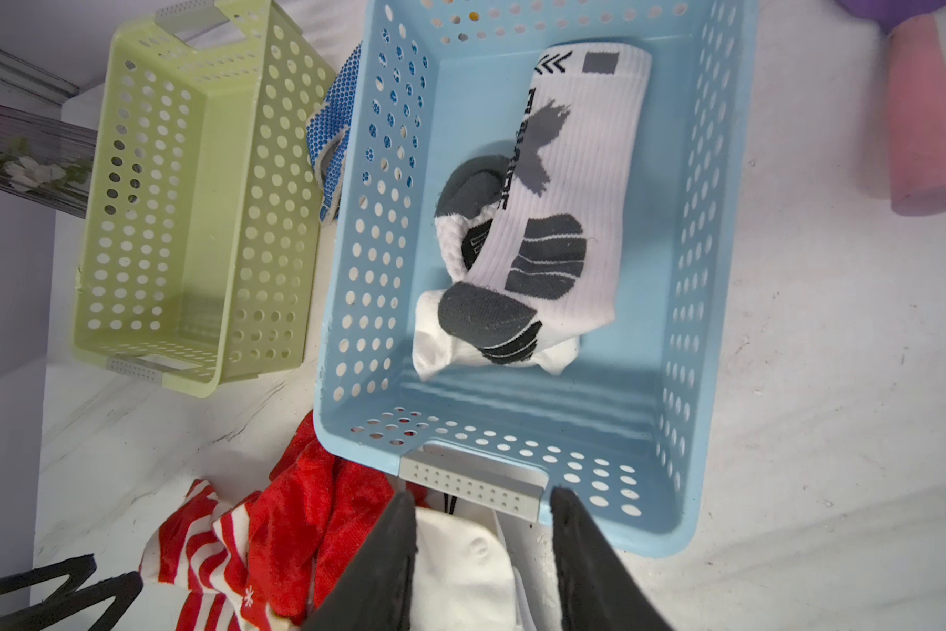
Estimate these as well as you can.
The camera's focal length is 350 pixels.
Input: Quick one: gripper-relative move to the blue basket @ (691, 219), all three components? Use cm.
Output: Right: 11.7 cm, then up: 4.0 cm, then forward: 13.8 cm
